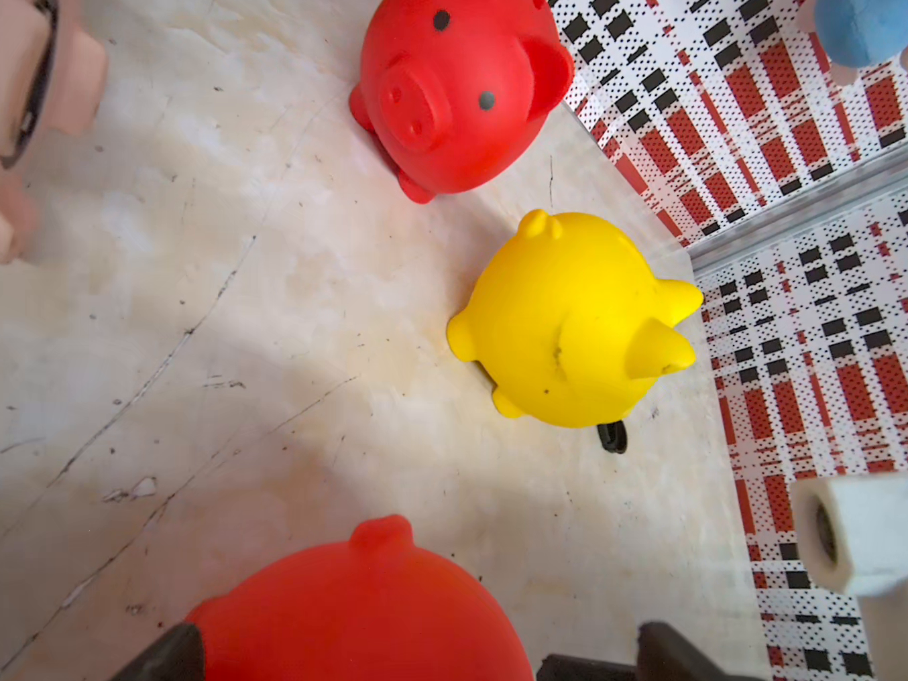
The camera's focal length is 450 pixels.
Is the gripper going to be short of the pig @ x=467, y=63 even after moving 30 cm in the direction it points?
Answer:
no
Quick one: depth of the yellow piggy bank? (Unit: centimeters)
Answer:
22.3
Hand frame: the pig @ x=467, y=63's up/down offset from the tool axis? (Unit: centimeters) Positive means up.
Answer:
12.1
Sideways distance, fingertips to the yellow piggy bank? (Unit: centimeters) Count right as positive.
Answer:
7.5
Sideways, where's the pig @ x=467, y=63 compared to the fingertips? (Unit: centimeters) Use signs: + is right.
Answer:
2.3
